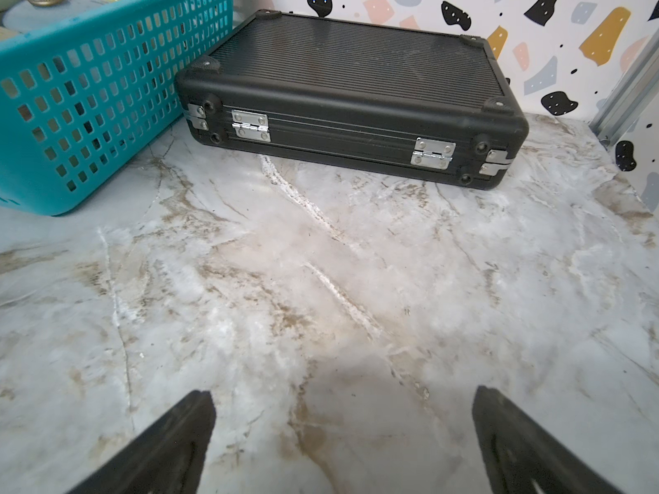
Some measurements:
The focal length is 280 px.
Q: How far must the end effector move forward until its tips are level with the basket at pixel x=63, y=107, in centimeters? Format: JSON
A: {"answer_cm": 13.2}
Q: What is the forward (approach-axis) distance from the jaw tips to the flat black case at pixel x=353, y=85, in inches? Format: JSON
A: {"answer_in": 8.2}
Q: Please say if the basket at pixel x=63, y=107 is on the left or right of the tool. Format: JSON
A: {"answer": "left"}
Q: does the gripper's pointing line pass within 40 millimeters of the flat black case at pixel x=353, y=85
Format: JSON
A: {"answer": false}
